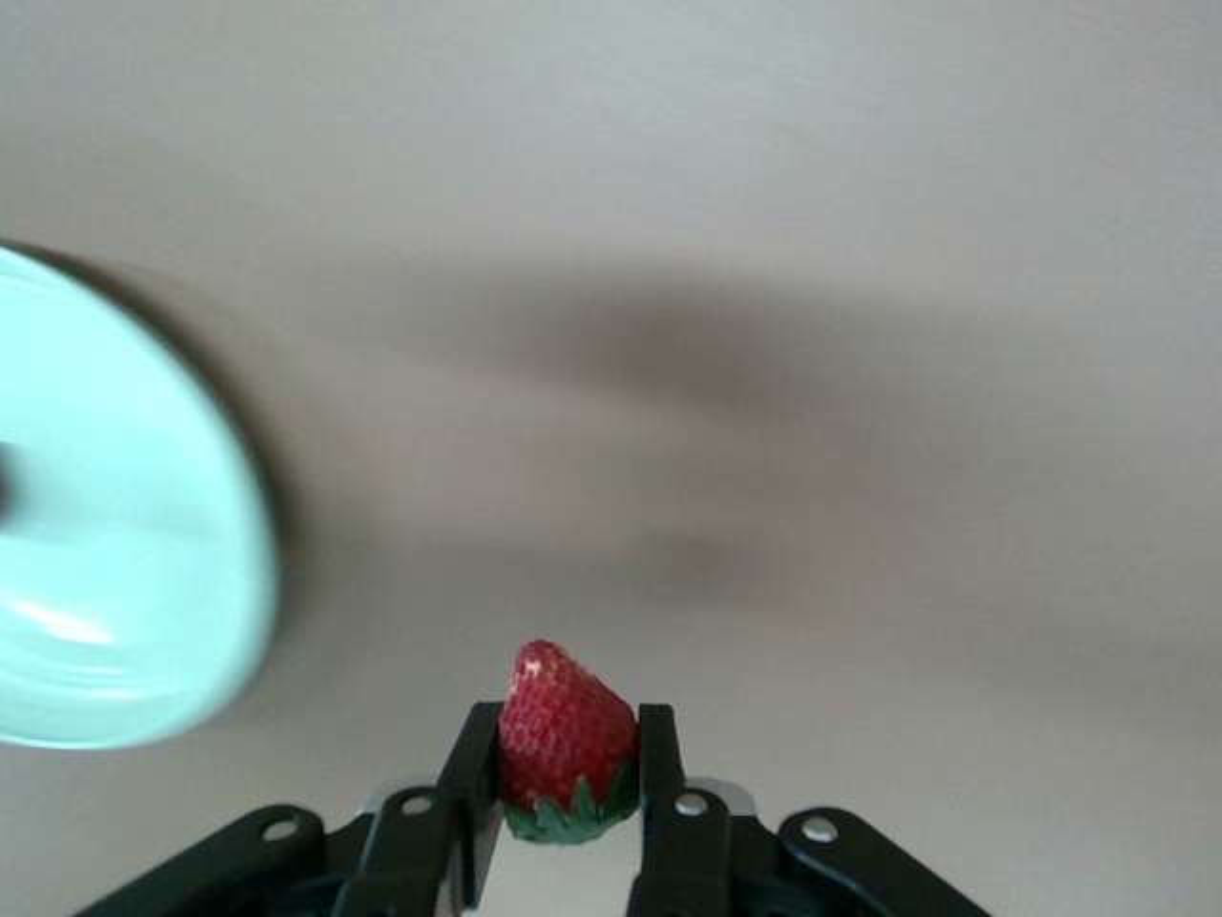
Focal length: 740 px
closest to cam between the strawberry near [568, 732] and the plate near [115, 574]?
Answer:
The strawberry.
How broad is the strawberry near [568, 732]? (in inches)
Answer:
1.1 in.
